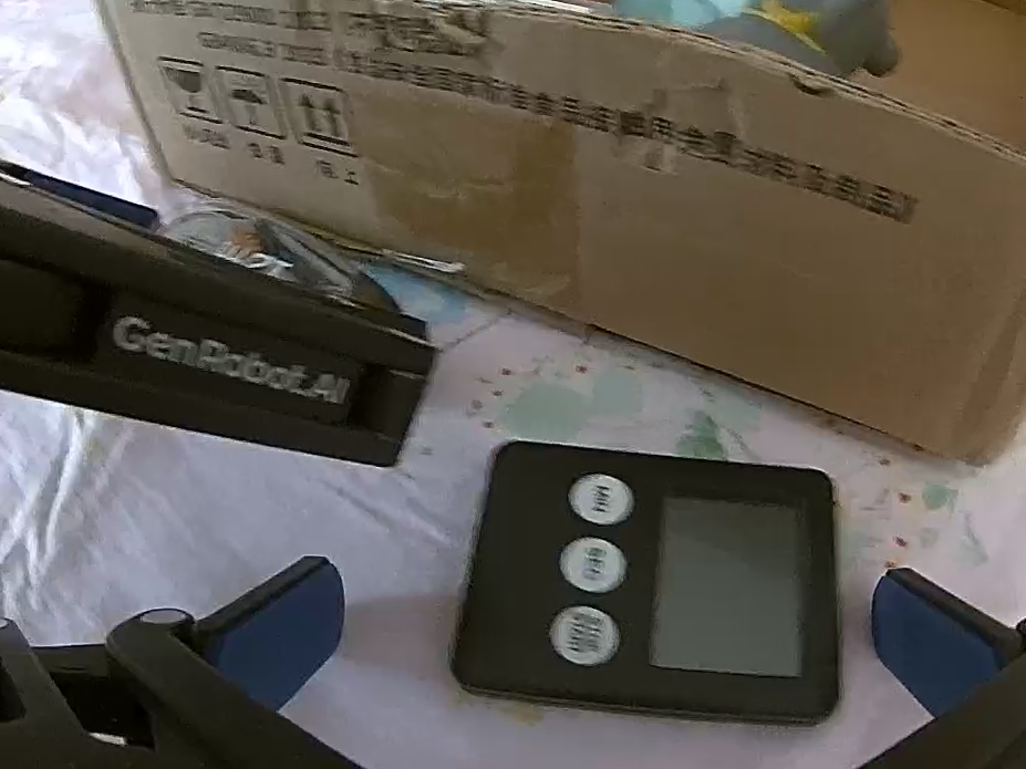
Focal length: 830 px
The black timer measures 6.7 centimetres across.
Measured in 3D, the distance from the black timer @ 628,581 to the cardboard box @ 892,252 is 7.4 centimetres.
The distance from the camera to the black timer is 14.6 centimetres.
